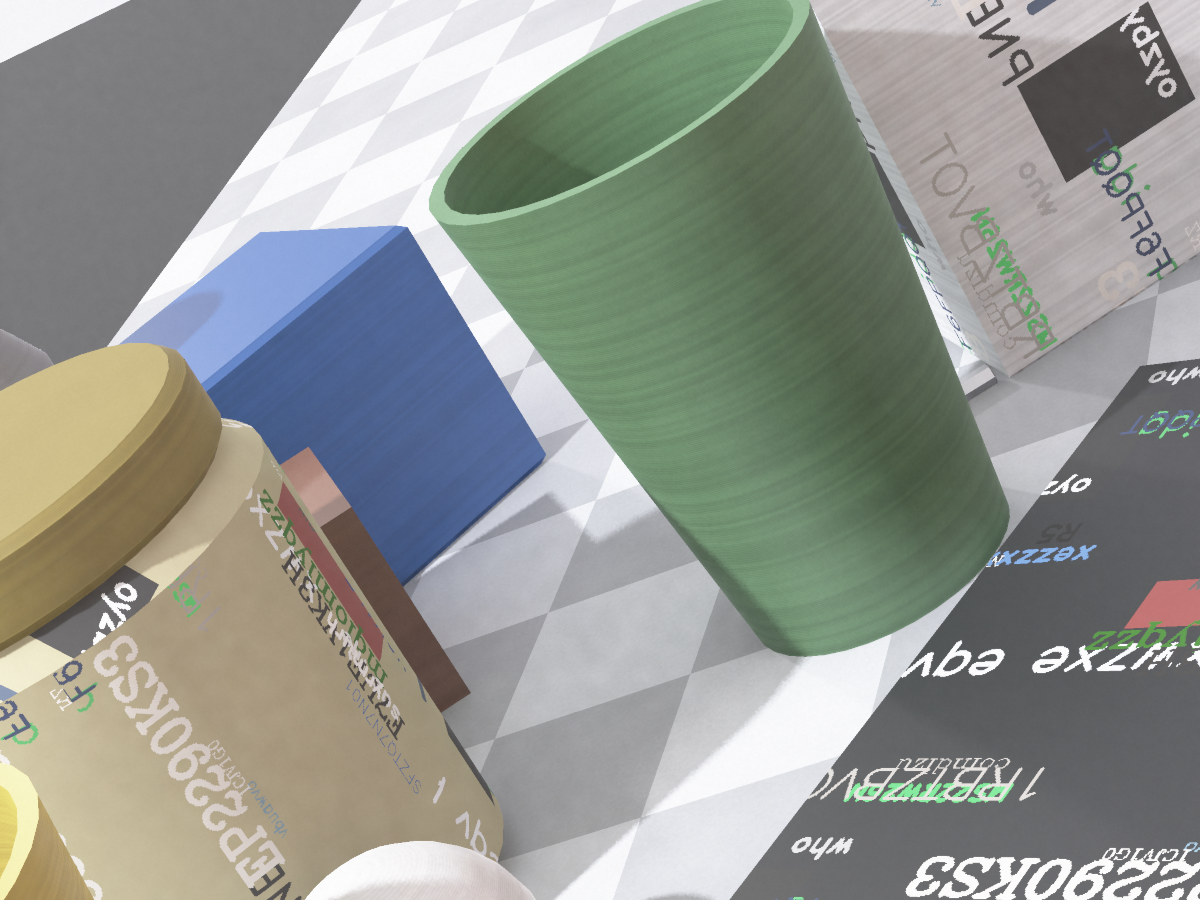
> Work out how far the point at (360, 547) is from the camera's viewpoint. Answer in a sentence.
The point at (360, 547) lies at roughly 57.2 cm from the camera.
> Guess how far the point at (914, 664) is from the lens. Answer in a sentence.
The distance from the camera to the point at (914, 664) is 48.9 cm.
> Guess how far the cup @ (738, 317) is from the lens. Answer in a sentence.
The picture puts the cup @ (738, 317) at a depth of 48.9 cm.
> How much distance separates the camera from the point at (577, 880)? Answer in a sentence.
From the viewpoint of this photo, the point at (577, 880) is 50.4 cm away.
